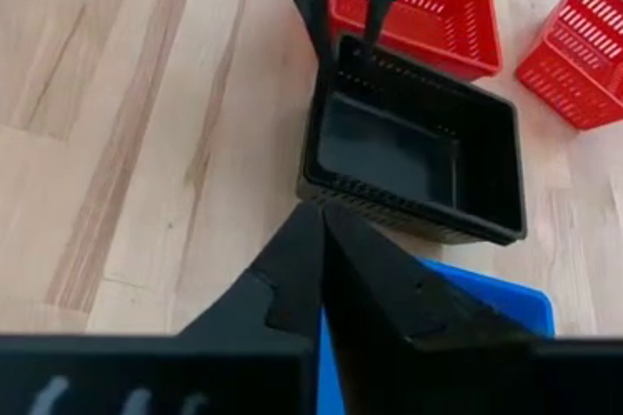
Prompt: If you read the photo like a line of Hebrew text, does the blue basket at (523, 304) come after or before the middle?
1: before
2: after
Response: 1

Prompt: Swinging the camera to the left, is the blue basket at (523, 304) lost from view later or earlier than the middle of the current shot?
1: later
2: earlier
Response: 2

